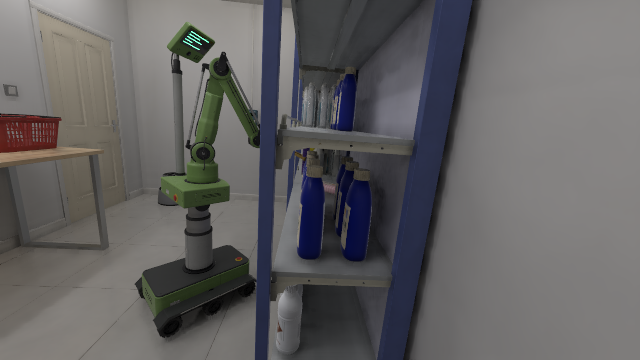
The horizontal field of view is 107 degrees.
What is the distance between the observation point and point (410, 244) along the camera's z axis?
1.876 ft

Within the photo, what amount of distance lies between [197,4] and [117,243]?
302.1 centimetres

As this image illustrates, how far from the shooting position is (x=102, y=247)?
2.090 metres

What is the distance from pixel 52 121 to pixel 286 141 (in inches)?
92.68

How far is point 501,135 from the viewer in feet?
1.304

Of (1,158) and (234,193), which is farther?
(234,193)

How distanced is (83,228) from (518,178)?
3467mm

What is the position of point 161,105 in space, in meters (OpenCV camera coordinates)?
(-2.229, -1.047, 3.366)

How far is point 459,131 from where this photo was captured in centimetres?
50.8

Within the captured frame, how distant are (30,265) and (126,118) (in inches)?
80.33

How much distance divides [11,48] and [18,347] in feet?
7.373

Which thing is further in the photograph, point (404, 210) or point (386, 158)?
point (386, 158)

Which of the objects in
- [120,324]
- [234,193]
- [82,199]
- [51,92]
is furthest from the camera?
[234,193]

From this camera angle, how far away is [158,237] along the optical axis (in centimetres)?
239.5

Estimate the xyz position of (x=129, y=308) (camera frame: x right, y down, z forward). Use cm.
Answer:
(-120.0, 81.0, 150.8)

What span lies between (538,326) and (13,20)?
3516 millimetres

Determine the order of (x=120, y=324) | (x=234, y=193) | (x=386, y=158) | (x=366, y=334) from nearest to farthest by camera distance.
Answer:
(x=386, y=158), (x=366, y=334), (x=120, y=324), (x=234, y=193)

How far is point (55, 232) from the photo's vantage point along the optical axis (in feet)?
7.649

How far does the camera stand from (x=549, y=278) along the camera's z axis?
30.7 centimetres

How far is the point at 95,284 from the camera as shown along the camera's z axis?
1689 millimetres

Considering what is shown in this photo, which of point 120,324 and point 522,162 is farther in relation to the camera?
point 120,324

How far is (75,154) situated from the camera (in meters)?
1.735

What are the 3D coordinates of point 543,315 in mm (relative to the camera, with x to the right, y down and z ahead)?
(290, 176, 311)
